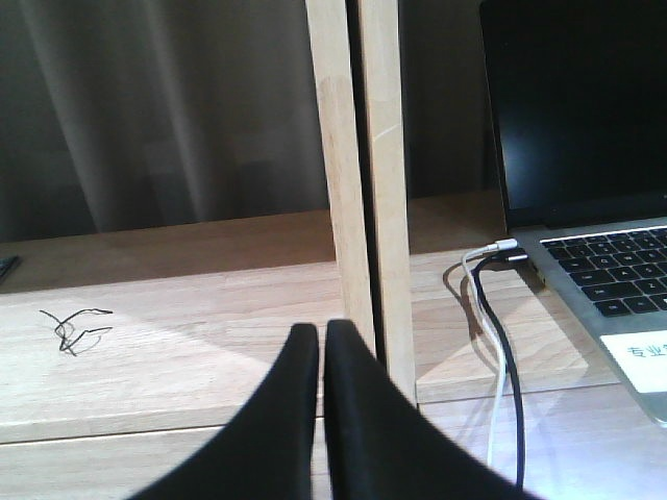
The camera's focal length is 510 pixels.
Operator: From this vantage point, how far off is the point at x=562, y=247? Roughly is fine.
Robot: roughly 44 centimetres
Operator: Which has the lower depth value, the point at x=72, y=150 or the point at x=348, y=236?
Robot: the point at x=348, y=236
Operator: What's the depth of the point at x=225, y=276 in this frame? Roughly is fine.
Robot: roughly 50 centimetres
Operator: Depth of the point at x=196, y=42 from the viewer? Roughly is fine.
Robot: roughly 60 centimetres
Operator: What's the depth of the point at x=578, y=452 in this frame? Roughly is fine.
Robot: roughly 37 centimetres
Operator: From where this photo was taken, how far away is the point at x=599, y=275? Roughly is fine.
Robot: roughly 40 centimetres
